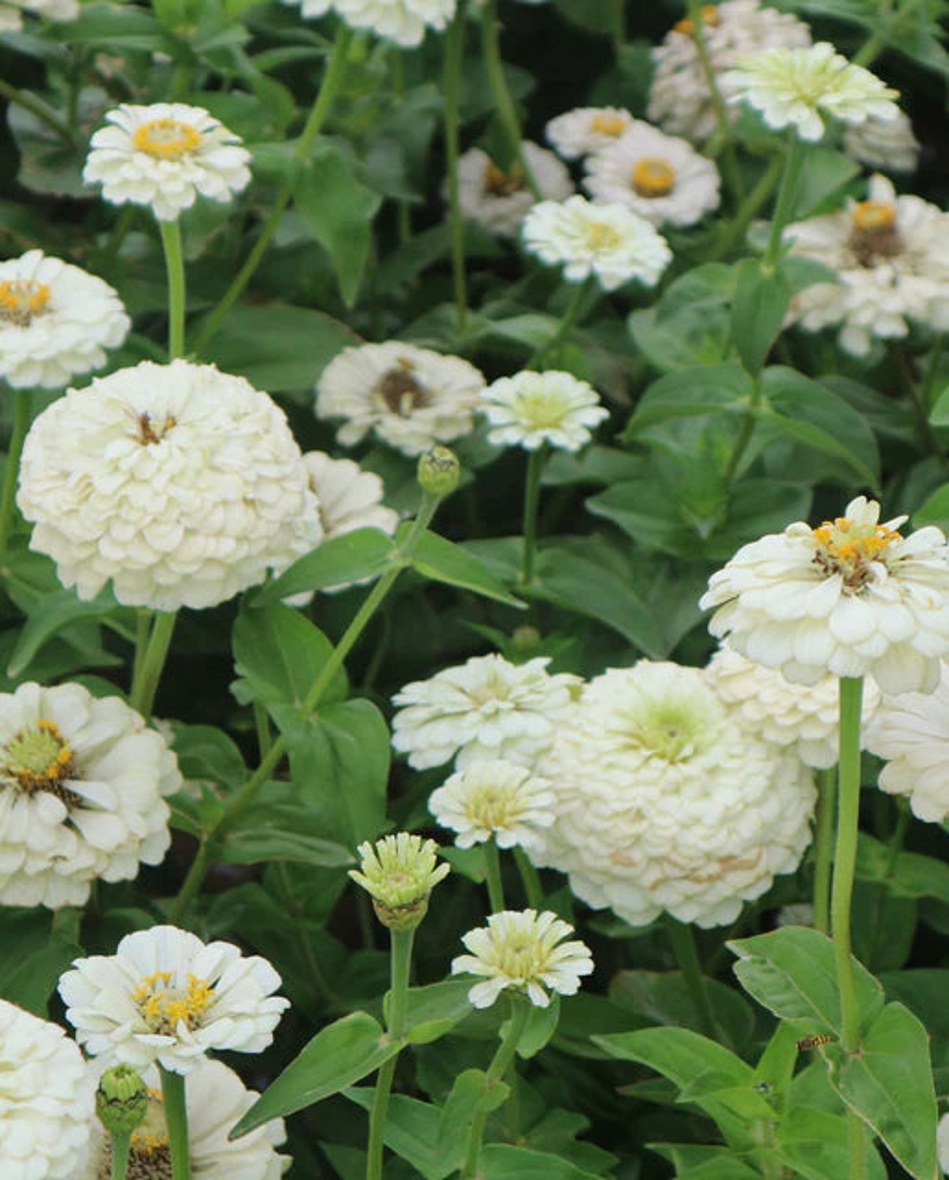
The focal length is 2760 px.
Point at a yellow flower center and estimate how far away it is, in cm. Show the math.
Location: (172, 1002)
Edge pixels: (133, 1002), (212, 1000)
Size in the image = sqrt((212 - 133)^2 + (1002 - 1000)^2) = 79 px
Physical size: about 2.2 cm
Distance = focal length * physical size / size in the image = 2760 * 2.2 / 79 = 76.9 cm
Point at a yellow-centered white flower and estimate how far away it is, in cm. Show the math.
Location: (170, 1000)
Edge pixels: (65, 1002), (288, 1000)
Size in the image = sqrt((288 - 65)^2 + (1002 - 1000)^2) = 223 px
Physical size: about 6.2 cm
Distance = focal length * physical size / size in the image = 2760 * 6.2 / 223 = 76.7 cm
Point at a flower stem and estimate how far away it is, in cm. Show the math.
Location: (286, 188)
Edge pixels: (198, 354), (349, 30)
Size in the image = sqrt((349 - 198)^2 + (354 - 30)^2) = 357 px
Physical size: about 14.4 cm
Distance = focal length * physical size / size in the image = 2760 * 14.4 / 357 = 111.3 cm
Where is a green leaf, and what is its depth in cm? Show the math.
Location: (323, 1070)
Edge pixels: (229, 1136), (382, 1027)
Size in the image = sqrt((382 - 229)^2 + (1136 - 1027)^2) = 188 px
Physical size: about 5.5 cm
Distance = focal length * physical size / size in the image = 2760 * 5.5 / 188 = 80.7 cm
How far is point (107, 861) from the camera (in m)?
0.915
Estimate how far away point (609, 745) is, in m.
0.901
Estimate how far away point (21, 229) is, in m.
1.226
